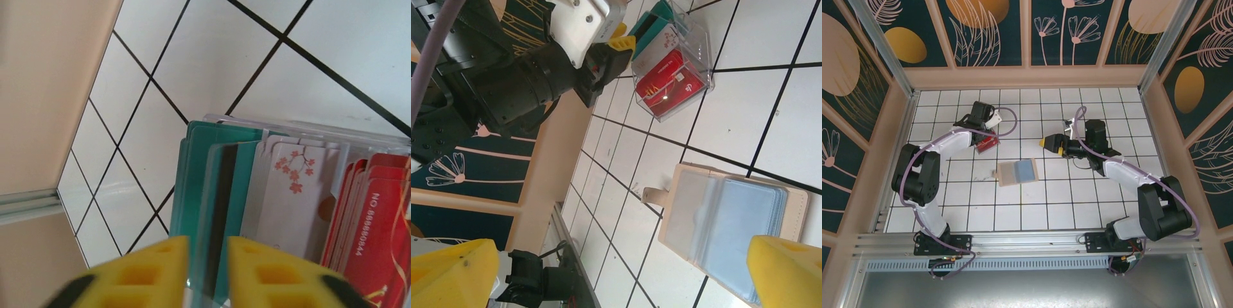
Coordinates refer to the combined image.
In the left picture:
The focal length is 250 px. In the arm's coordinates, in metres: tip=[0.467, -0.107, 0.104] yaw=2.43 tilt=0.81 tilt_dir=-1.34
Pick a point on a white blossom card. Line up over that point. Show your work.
White blossom card: at (289, 192)
Where the gripper would land: (255, 226)
Gap right in the picture ≈ 0.015 m
Gap up in the picture ≈ 0.017 m
Picture right, in the arm's axes = (cos(yaw), sin(yaw)) = (cos(2.43), sin(2.43)) = (-0.757, 0.653)
Picture up, in the arm's axes = (-sin(yaw), cos(yaw)) = (-0.653, -0.757)
Move = gap right · picture right + gap up · picture up = 0.015 · (-0.757, 0.653) + 0.017 · (-0.653, -0.757) = (-0.022, -0.003) m
New position = tip + move = (0.467, -0.107) + (-0.022, -0.003) = (0.445, -0.110) m
Length of the move = √((-0.022)² + (-0.003)²) = 0.022 m
Lined up to begin with (within 0.02 m)? 0.022 ≥ 0.02, so no
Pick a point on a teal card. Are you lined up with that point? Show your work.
Teal card: at (217, 211)
Where the gripper would land: (255, 226)
Gap right in the picture ≈ -0.012 m
Gap up in the picture ≈ 0.007 m
Picture right, in the arm's axes = (cos(yaw), sin(yaw)) = (cos(2.43), sin(2.43)) = (-0.757, 0.653)
Picture up, in the arm's axes = (-sin(yaw), cos(yaw)) = (-0.653, -0.757)
Move = gap right · picture right + gap up · picture up = -0.012 · (-0.757, 0.653) + 0.007 · (-0.653, -0.757) = (0.005, -0.013) m
New position = tip + move = (0.467, -0.107) + (0.005, -0.013) = (0.472, -0.120) m
Length of the move = √(0.005² + (-0.013)²) = 0.014 m
Lined up (within 0.02 m)? 0.014 < 0.02, so yes
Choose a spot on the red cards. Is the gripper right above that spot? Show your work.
Red cards: at (379, 218)
Where the gripper would land: (255, 226)
Gap right in the picture ≈ 0.047 m
Gap up in the picture ≈ 0.009 m
Picture right, in the arm's axes = (cos(yaw), sin(yaw)) = (cos(2.43), sin(2.43)) = (-0.757, 0.653)
Picture up, in the arm's axes = (-sin(yaw), cos(yaw)) = (-0.653, -0.757)
Move = gap right · picture right + gap up · picture up = 0.047 · (-0.757, 0.653) + 0.009 · (-0.653, -0.757) = (-0.041, 0.024) m
New position = tip + move = (0.467, -0.107) + (-0.041, 0.024) = (0.426, -0.083) m
Length of the move = √((-0.041)² + 0.024²) = 0.048 m
Lined up (within 0.02 m)? 0.048 ≥ 0.02, so no
